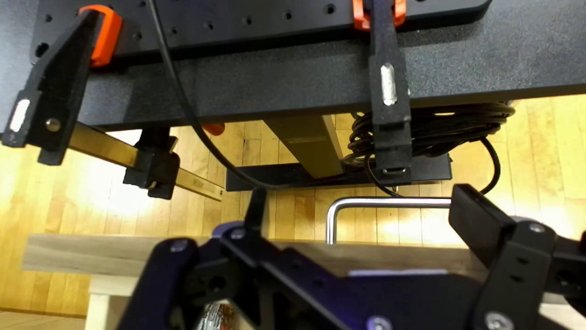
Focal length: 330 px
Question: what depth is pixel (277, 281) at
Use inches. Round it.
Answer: About 3 in.

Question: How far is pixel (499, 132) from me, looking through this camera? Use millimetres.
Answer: Pixel (499, 132) sits about 910 mm away.

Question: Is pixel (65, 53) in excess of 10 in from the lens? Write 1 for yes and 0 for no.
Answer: 0

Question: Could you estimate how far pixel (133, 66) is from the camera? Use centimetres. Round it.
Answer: Around 23 cm.

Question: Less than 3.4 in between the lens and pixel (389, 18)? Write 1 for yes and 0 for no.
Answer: 0

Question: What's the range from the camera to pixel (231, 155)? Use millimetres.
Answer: It's about 1070 mm away.

